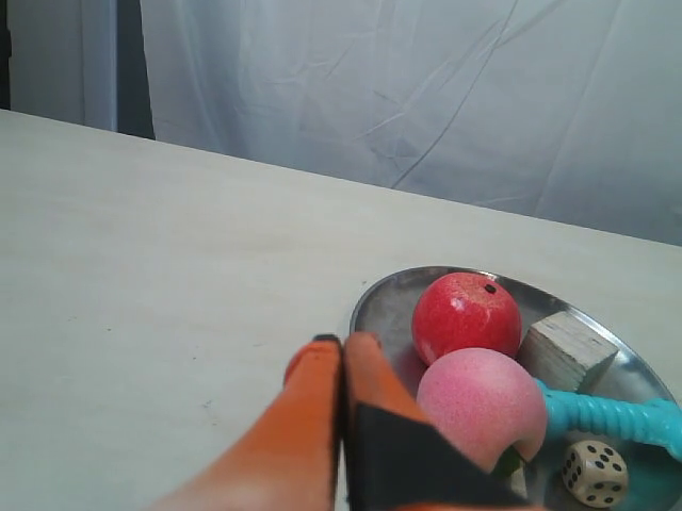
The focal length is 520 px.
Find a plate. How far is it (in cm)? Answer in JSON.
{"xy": [385, 308], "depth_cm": 45.2}
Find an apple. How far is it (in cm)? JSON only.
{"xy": [465, 309], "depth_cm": 37.2}
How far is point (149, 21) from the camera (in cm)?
77.8
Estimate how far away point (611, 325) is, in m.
0.523
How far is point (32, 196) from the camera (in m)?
0.503
